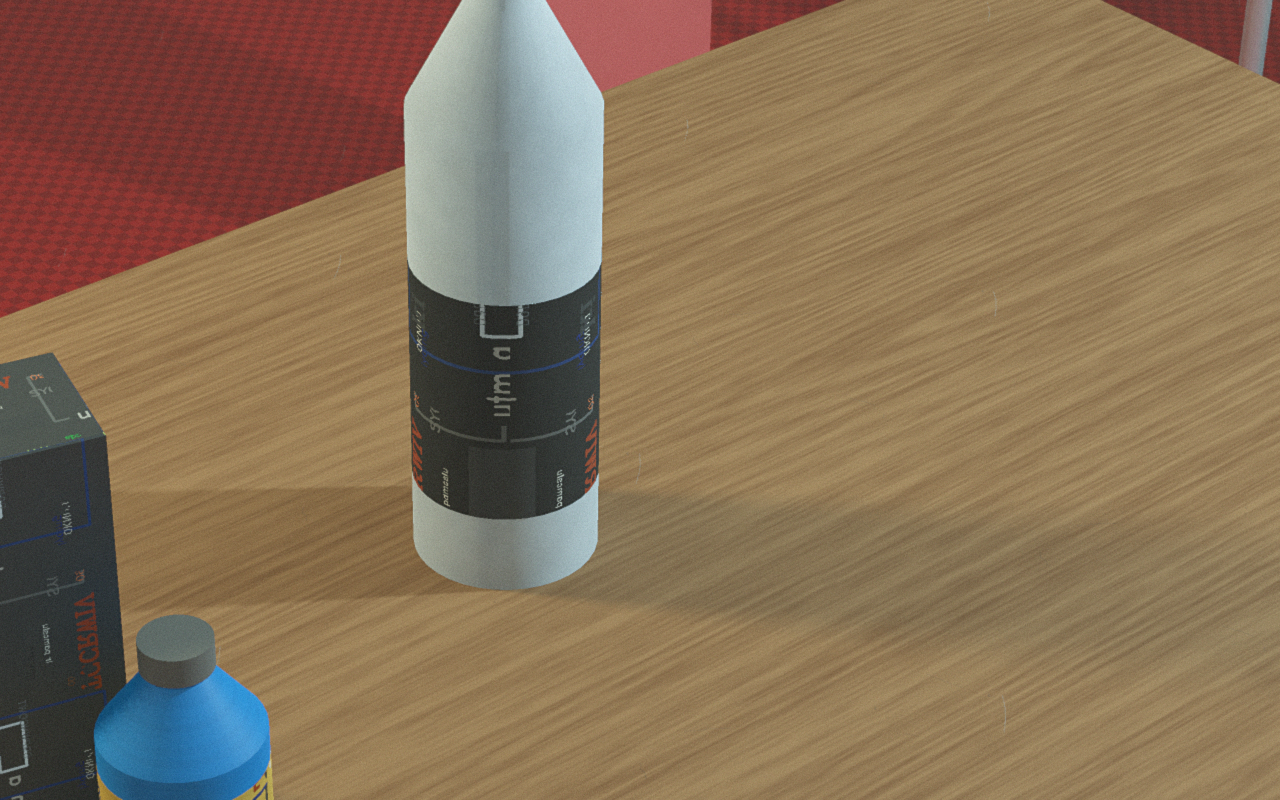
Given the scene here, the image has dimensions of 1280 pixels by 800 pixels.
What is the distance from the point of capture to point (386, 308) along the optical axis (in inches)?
69.06

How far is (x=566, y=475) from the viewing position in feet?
4.99

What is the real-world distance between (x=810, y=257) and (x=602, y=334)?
140 mm

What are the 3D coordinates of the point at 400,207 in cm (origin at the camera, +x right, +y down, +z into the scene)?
(-13.4, -10.7, 184.5)

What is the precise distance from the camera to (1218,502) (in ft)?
5.30

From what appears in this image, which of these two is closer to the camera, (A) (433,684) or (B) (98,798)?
(B) (98,798)

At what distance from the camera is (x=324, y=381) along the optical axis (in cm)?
169.2

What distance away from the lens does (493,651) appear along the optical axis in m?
1.50

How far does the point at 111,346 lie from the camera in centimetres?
171.7

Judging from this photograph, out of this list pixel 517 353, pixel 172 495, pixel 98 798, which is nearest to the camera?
pixel 98 798

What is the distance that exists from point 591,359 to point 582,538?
0.10 m

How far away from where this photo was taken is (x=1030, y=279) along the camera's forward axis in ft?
5.88

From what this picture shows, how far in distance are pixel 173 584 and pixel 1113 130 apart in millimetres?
679

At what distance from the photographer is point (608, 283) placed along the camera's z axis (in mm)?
1780

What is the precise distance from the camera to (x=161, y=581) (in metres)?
1.54

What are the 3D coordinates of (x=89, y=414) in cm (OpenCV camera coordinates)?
(-21.4, 0.6, 128.7)

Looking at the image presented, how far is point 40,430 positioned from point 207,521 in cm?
31.4

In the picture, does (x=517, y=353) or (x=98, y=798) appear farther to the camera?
(x=517, y=353)

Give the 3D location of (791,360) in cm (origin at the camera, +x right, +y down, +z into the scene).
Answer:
(7.9, -2.1, 171.8)

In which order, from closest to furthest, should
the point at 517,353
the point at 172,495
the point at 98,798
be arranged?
the point at 98,798
the point at 517,353
the point at 172,495

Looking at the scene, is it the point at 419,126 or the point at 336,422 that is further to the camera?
the point at 336,422

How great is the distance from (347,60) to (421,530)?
1.91m

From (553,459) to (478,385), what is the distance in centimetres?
5.5
